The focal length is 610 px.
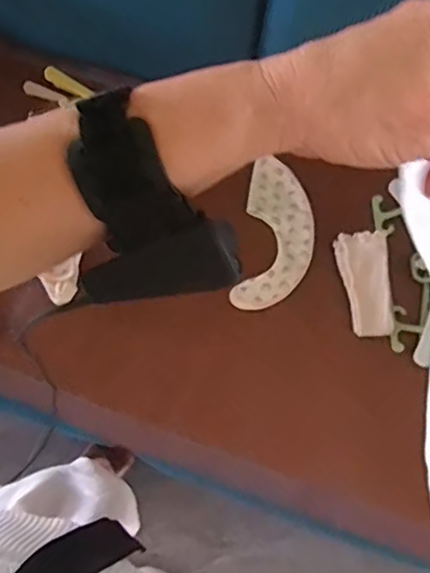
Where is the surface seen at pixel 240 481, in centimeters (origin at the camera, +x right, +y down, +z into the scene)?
(3.1, 24.3, 78.4)

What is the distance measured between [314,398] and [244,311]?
0.455 ft

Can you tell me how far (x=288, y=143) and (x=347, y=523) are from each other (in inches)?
25.07

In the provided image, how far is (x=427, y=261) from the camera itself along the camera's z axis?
1.192 feet

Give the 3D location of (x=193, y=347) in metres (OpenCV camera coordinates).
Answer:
(-0.028, 0.077, 0.780)

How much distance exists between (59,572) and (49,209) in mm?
201

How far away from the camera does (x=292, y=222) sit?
0.807 metres

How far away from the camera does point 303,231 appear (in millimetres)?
805

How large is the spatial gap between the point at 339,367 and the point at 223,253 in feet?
1.820

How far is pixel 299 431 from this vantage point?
78.6 centimetres

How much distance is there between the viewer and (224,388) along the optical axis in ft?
2.564

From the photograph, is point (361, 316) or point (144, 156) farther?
point (361, 316)

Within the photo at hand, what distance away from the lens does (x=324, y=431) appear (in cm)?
78.4

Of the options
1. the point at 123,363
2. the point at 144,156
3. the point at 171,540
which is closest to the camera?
the point at 144,156

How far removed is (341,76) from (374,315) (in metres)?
0.586

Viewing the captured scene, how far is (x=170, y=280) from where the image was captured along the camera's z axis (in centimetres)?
27.3

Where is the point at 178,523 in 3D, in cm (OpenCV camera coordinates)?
(-6.2, 39.8, 105.4)

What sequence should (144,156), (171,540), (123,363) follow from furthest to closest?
(171,540) > (123,363) > (144,156)

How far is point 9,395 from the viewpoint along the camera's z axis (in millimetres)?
810

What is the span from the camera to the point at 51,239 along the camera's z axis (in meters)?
0.263

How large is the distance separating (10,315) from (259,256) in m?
0.320

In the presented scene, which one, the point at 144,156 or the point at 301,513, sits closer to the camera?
the point at 144,156

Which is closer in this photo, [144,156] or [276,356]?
[144,156]
